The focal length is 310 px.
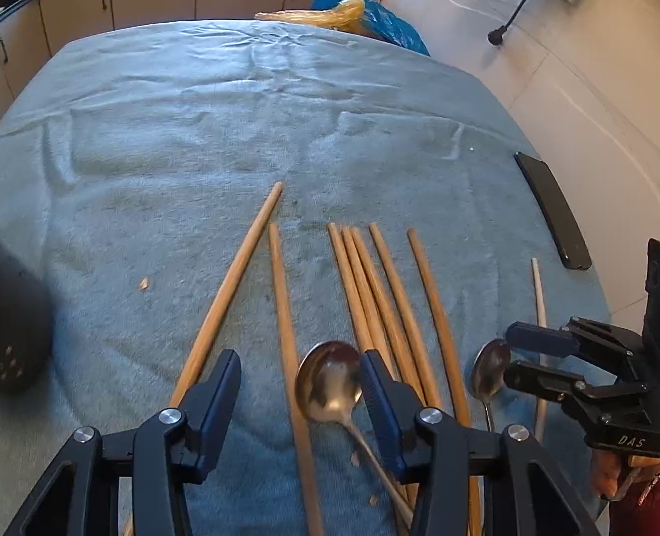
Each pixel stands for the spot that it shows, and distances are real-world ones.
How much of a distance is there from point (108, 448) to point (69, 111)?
28.6 cm

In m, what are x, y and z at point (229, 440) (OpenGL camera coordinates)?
(-0.045, -0.081, -0.120)

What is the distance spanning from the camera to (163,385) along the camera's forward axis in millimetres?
121

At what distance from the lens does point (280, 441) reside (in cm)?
12.7

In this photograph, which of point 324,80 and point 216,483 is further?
point 324,80

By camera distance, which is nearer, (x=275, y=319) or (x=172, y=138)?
(x=275, y=319)

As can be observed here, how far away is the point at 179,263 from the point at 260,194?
6.7 cm

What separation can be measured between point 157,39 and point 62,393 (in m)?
0.388

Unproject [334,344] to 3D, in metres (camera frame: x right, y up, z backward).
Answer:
(0.002, -0.036, -0.140)

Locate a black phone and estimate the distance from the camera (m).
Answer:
(551, 210), 0.295 m

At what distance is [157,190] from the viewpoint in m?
0.165

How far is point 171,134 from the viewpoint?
18.7 cm

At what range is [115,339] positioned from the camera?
0.121 metres

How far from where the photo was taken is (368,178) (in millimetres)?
219

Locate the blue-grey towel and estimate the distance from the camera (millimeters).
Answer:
(205, 145), 191 millimeters

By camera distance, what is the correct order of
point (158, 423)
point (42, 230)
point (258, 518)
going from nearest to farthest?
point (158, 423) < point (258, 518) < point (42, 230)

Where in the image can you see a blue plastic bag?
(377, 16)

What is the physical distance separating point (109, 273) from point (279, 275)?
0.096 meters

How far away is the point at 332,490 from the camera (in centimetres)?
12.1

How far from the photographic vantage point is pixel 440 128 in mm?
291
